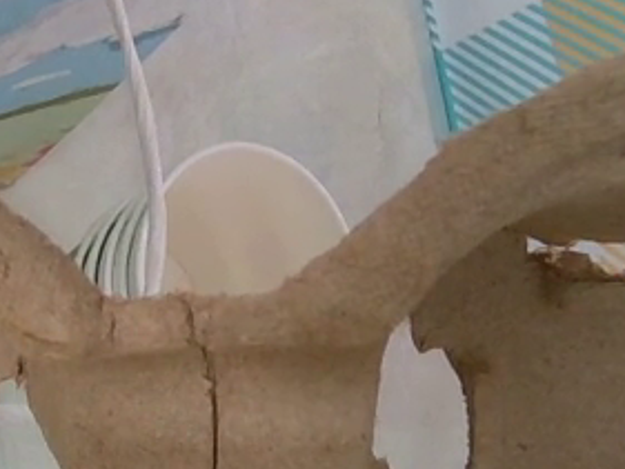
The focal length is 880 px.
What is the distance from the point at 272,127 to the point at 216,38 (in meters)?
0.063

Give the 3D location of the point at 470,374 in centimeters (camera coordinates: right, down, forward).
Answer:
(1.7, 1.6, 10.1)

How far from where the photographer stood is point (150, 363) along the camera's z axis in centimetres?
6.9

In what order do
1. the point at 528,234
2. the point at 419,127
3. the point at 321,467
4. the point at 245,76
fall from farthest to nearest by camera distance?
the point at 419,127
the point at 245,76
the point at 528,234
the point at 321,467

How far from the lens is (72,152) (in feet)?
1.482

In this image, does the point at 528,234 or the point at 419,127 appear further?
the point at 419,127

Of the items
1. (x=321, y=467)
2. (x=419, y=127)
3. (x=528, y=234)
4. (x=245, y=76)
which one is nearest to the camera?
(x=321, y=467)

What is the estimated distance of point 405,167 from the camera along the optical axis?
1.914 feet

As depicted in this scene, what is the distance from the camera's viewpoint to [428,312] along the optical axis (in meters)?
0.098

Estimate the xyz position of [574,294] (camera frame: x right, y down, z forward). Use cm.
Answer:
(2.8, 0.7, 10.0)

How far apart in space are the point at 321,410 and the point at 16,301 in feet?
0.085

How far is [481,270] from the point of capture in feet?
0.322

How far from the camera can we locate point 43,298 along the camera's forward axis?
65 mm

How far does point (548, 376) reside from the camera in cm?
10.2

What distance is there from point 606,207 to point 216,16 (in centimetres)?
46.3

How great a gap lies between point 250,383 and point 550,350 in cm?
4.4

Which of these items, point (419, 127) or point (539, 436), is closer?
point (539, 436)

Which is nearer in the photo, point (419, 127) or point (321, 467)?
point (321, 467)

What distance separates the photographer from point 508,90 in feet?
1.957

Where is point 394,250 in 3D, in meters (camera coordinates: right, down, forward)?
(0.006, 0.001, 0.069)

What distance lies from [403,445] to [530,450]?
17.56 inches

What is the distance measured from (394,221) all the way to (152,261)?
0.692 feet

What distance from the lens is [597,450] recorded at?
0.106 metres
